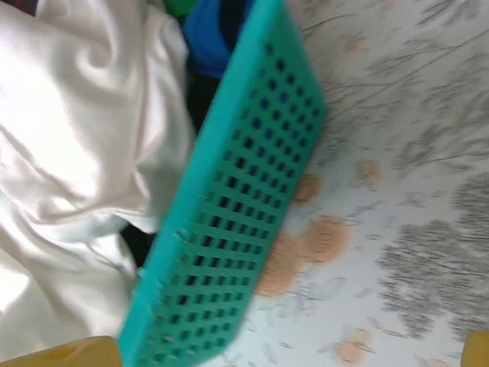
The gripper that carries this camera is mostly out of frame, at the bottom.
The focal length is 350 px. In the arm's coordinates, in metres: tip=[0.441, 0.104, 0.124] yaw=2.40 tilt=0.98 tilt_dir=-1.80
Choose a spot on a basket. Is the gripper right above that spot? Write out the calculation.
Basket: pixel (259, 133)
Spot straight below the gripper: (418, 349)
Gap right in the picture ≈ -0.035 m
Gap up in the picture ≈ 0.098 m
Picture right, in the arm's axes = (cos(yaw), sin(yaw)) = (cos(2.40), sin(2.40)) = (-0.737, 0.675)
Picture up, in the arm's axes = (-sin(yaw), cos(yaw)) = (-0.675, -0.737)
Move = gap right × picture right + gap up × picture up = -0.035 × (-0.737, 0.675) + 0.098 × (-0.675, -0.737) = (-0.040, -0.096) m
Goal = tip + move = (0.441, 0.104) + (-0.040, -0.096) = (0.401, 0.008) m
Distance to move = √((-0.040)² + (-0.096)²) = 0.104 m
Lined up (within 0.02 m)? 0.104 ≥ 0.02, so no
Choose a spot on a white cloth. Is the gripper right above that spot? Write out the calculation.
White cloth: pixel (95, 137)
Spot straight below the gripper: (418, 349)
Gap right in the picture ≈ -0.076 m
Gap up in the picture ≈ 0.083 m
Picture right, in the arm's axes = (cos(yaw), sin(yaw)) = (cos(2.40), sin(2.40)) = (-0.737, 0.675)
Picture up, in the arm's axes = (-sin(yaw), cos(yaw)) = (-0.675, -0.737)
Move = gap right × picture right + gap up × picture up = -0.076 × (-0.737, 0.675) + 0.083 × (-0.675, -0.737) = (0.000, -0.112) m
Goal = tip + move = (0.441, 0.104) + (0.000, -0.112) = (0.441, -0.008) m
Distance to move = √(0.000² + (-0.112)²) = 0.112 m
Lined up (within 0.02 m)? 0.112 ≥ 0.02, so no
